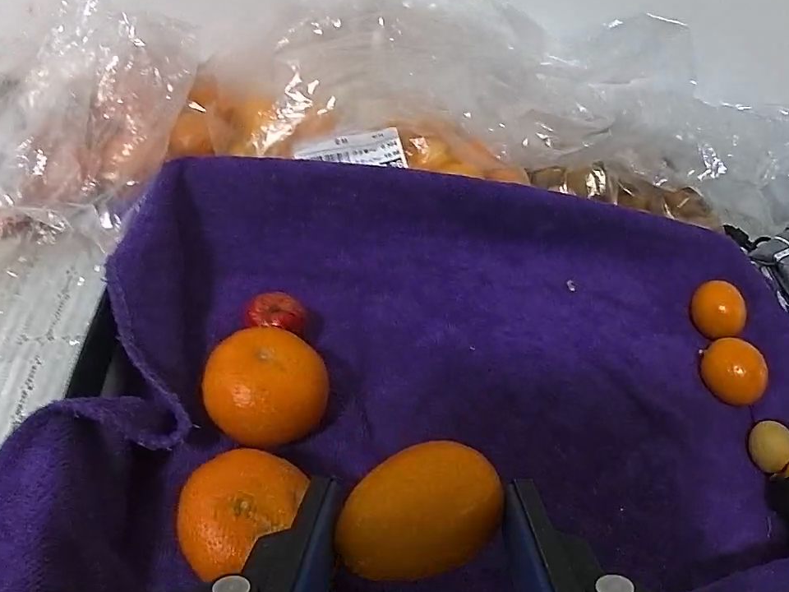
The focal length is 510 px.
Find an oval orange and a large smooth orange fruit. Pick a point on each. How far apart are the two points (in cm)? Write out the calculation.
Oval orange: at (732, 369), depth ≈ 20.8 cm
Large smooth orange fruit: at (262, 384), depth ≈ 14.4 cm
Gap across the image ≈ 19.4 cm
Depth gap = 20.8 − 14.4 = 6.4 cm
Straight-line distance = √(gap across the image² + depth gap²) = √(19.4² + 6.4²) = 20.4 cm
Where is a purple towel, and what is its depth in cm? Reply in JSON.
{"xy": [522, 325], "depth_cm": 22.4}
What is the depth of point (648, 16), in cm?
21.4
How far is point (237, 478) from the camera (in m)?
0.119
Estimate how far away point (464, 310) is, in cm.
22.1
